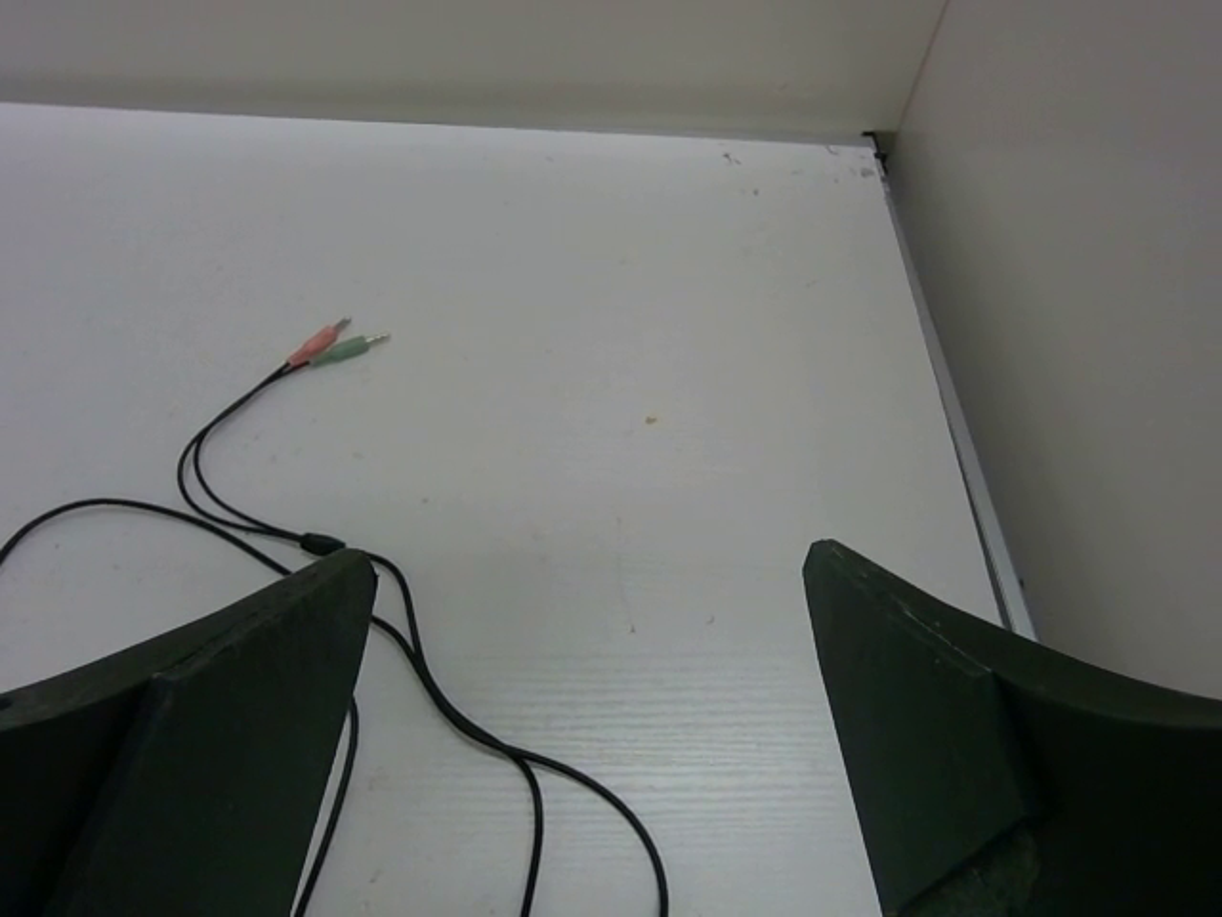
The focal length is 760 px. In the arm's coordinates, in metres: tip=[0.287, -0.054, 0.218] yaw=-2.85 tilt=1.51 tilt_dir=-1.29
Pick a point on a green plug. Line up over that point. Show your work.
Green plug: pixel (335, 348)
Where the gripper would land: (584, 800)
Error right in the image ≈ -0.146 m
Error up in the image ≈ 0.238 m
Image right, in the arm's axes = (cos(yaw), sin(yaw)) = (cos(-2.85), sin(-2.85)) = (-0.958, -0.287)
Image up, in the arm's axes = (-sin(yaw), cos(yaw)) = (0.287, -0.958)
Move = error right * image right + error up * image up = -0.146 * (-0.958, -0.287) + 0.238 * (0.287, -0.958) = (0.208, -0.186) m
New position = tip + move = (0.287, -0.054) + (0.208, -0.186) = (0.495, -0.240) m
Distance to move = sqrt(0.208^2 + (-0.186)^2) = 0.279 m
Already lined up (within 0.02 m)? 0.279 >= 0.02, so no
